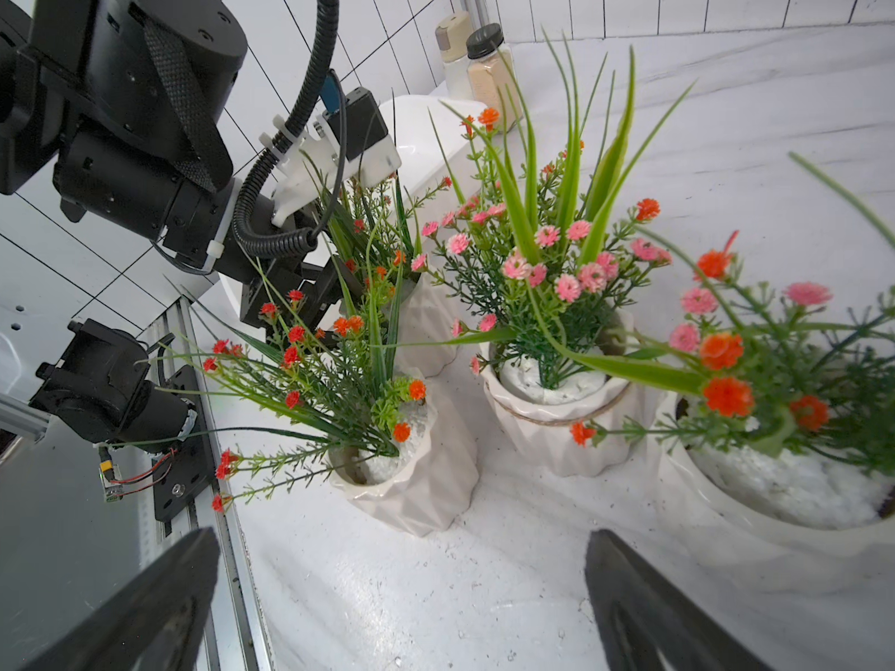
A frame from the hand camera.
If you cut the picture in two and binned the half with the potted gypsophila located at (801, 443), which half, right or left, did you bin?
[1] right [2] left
[1]
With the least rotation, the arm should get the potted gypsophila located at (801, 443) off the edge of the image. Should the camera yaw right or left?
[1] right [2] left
[2]
